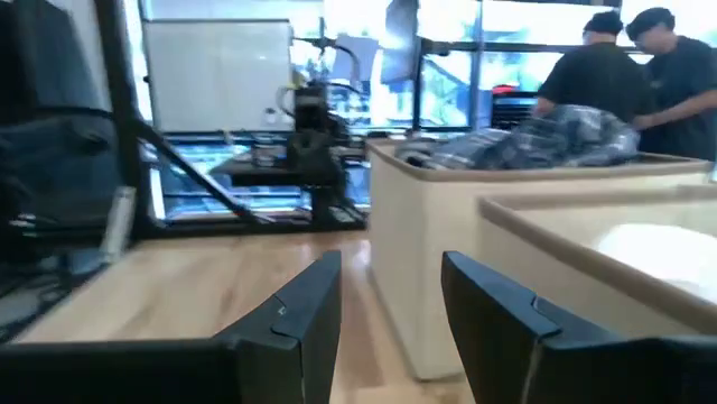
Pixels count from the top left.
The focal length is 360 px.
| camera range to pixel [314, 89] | 24.0 inches |
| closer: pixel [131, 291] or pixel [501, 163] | pixel [501, 163] |
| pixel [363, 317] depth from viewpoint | 18.5 inches |
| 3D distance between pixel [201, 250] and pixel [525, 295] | 27.7 inches |
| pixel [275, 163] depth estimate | 23.8 inches |
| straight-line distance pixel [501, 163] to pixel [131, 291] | 21.1 inches |
